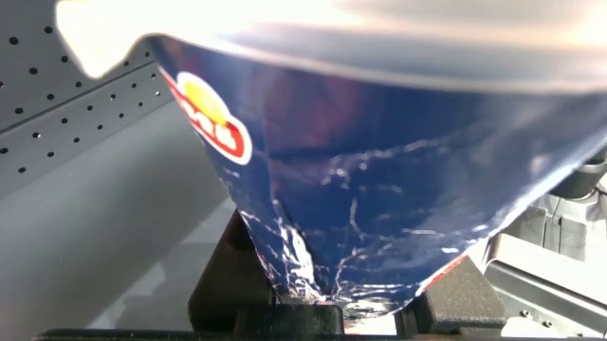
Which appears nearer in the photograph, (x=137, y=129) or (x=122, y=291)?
(x=122, y=291)

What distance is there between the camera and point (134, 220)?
27.2cm

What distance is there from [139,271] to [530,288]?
488 mm

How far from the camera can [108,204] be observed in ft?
0.910

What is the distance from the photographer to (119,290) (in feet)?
0.763

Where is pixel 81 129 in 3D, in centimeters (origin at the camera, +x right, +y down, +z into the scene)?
(-21.8, -4.5, 30.4)

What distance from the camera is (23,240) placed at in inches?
9.61

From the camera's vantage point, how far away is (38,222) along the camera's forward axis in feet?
0.839

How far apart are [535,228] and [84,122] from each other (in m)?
0.621

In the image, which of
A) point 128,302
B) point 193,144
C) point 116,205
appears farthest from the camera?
point 193,144

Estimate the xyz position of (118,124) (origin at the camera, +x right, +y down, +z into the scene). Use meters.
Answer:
(-0.200, -0.054, 0.334)

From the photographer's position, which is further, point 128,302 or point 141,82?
point 141,82

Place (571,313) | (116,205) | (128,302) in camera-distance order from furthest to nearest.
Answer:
(571,313) → (116,205) → (128,302)

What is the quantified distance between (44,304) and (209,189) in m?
0.147

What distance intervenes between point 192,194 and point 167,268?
7.5 cm

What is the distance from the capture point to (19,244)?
0.792 ft

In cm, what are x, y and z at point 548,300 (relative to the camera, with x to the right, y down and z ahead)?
(33.5, 17.3, 42.2)

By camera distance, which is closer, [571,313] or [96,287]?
[96,287]

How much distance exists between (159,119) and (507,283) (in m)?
0.513

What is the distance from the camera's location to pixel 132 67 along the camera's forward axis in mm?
320

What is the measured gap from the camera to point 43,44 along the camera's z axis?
248mm

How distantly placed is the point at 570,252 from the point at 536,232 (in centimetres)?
4.9

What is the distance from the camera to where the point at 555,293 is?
0.420m
